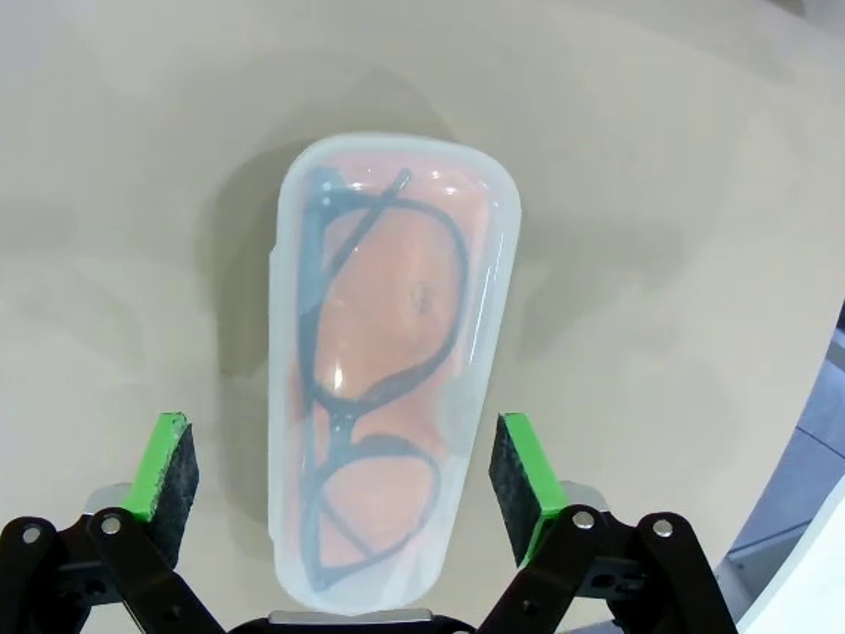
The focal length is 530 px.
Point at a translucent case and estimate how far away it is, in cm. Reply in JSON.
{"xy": [400, 227], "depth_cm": 14.3}
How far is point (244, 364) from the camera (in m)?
0.17
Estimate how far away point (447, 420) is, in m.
0.17
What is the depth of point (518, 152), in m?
0.15
